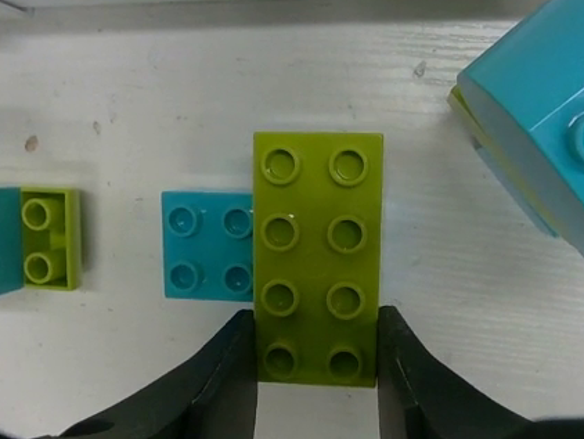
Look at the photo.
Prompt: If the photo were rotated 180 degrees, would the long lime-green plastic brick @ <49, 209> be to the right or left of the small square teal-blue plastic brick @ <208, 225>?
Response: Right.

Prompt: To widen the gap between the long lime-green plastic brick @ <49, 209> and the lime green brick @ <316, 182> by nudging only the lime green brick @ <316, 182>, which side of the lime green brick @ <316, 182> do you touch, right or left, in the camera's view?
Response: Left.

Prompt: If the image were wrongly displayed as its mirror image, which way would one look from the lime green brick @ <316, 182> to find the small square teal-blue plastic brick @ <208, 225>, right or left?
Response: Right.

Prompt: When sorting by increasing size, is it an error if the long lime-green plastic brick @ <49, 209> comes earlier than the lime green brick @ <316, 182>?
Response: No.

